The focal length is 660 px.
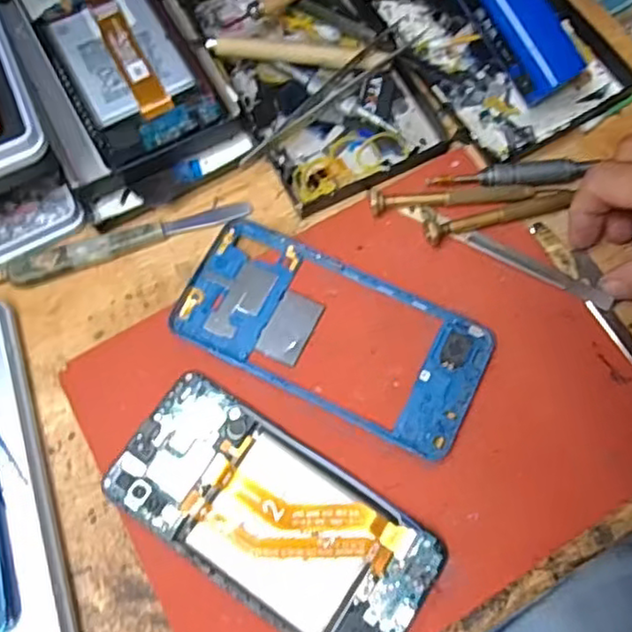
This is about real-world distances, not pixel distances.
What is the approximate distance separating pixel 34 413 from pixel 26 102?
0.504 ft

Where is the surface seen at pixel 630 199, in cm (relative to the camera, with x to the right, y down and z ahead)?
(14.6, -5.4, 29.7)

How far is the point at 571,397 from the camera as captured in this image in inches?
12.75

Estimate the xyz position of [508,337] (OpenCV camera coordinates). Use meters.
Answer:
(0.099, 0.011, 0.334)

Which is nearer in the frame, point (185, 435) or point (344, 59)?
point (185, 435)

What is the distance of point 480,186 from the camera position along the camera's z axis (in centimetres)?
35.7

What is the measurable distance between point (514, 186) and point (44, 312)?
0.265 m

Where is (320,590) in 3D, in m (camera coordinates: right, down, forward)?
(0.002, 0.122, 0.298)

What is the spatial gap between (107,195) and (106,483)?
0.158 metres

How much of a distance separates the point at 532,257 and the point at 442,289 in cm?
5.2

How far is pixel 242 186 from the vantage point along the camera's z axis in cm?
37.9

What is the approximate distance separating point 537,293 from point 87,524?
25.3 cm

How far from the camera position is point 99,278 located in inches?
14.34

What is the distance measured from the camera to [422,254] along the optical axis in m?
0.353

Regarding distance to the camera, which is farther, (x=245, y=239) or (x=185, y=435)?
(x=245, y=239)

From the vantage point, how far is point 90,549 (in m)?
0.322

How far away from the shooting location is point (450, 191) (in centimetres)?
35.7

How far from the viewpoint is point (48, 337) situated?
1.175 ft

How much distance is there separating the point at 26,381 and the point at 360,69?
0.818 ft

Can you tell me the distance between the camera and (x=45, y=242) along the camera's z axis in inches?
14.37

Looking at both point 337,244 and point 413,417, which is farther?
point 337,244
